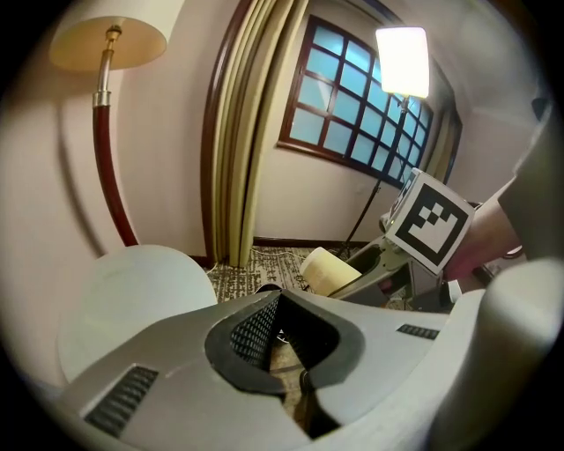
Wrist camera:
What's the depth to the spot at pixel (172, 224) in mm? The depth is 723 mm.
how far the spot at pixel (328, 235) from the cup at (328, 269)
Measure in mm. Approximately 1334 mm.
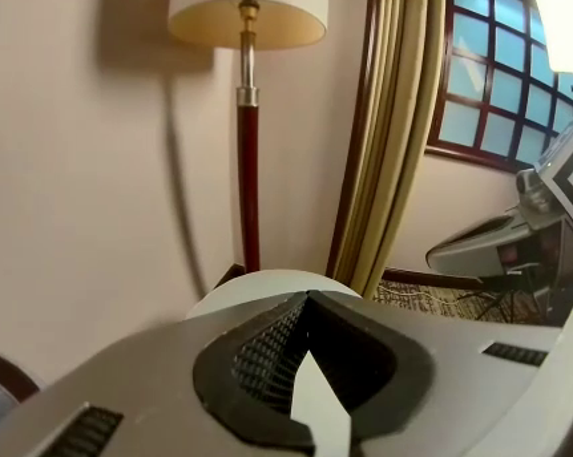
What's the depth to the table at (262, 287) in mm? The depth is 573 mm.
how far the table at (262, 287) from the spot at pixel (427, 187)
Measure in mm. Approximately 1018 mm.
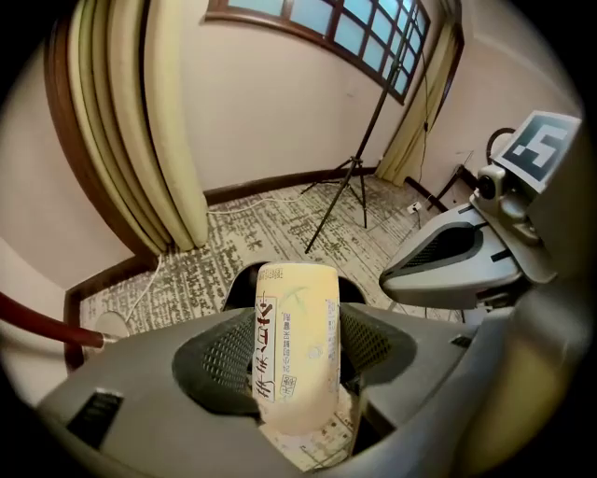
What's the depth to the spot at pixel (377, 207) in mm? The depth is 1114 mm.
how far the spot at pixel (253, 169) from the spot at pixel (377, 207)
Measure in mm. Approximately 1037 mm.
